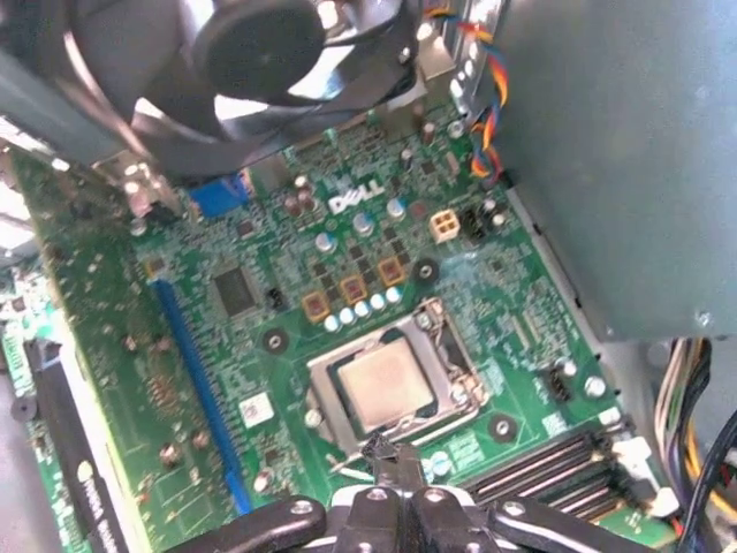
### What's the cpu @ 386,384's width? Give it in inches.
1.3 inches

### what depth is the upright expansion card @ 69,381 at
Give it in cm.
13.7 centimeters

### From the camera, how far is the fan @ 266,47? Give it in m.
0.119 meters

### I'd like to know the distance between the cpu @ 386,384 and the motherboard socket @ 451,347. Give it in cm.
3.3 centimeters

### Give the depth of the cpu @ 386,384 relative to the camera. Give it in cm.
19.7 centimeters

